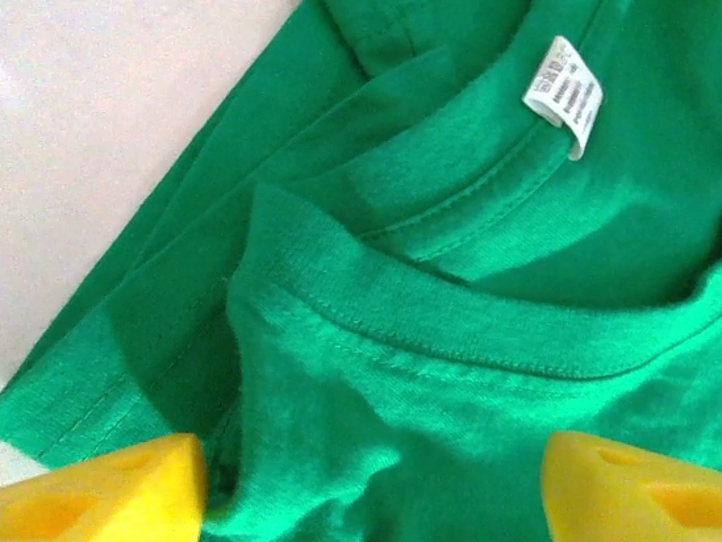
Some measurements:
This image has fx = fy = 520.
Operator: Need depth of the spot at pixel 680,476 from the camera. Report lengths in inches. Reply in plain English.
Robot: The camera depth at the spot at pixel 680,476 is 2.8 inches.
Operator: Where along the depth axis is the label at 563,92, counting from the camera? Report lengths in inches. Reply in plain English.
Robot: The distance between the lens and the label at 563,92 is 5.1 inches.
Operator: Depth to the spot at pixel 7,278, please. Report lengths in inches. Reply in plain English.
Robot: The distance between the camera and the spot at pixel 7,278 comes out to 4.4 inches.
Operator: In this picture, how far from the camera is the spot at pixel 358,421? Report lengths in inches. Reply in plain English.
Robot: The range from the camera to the spot at pixel 358,421 is 4.7 inches.
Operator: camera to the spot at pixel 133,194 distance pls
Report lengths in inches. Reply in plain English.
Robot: In camera coordinates, the spot at pixel 133,194 has a depth of 4.7 inches.
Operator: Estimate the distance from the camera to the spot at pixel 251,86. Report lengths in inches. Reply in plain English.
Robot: From the lens, the spot at pixel 251,86 is about 5.0 inches away.
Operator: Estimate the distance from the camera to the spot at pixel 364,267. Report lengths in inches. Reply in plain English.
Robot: The photo places the spot at pixel 364,267 at a depth of 4.6 inches.
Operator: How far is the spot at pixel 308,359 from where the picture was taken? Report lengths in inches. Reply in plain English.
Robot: The camera sees the spot at pixel 308,359 at a depth of 4.4 inches.
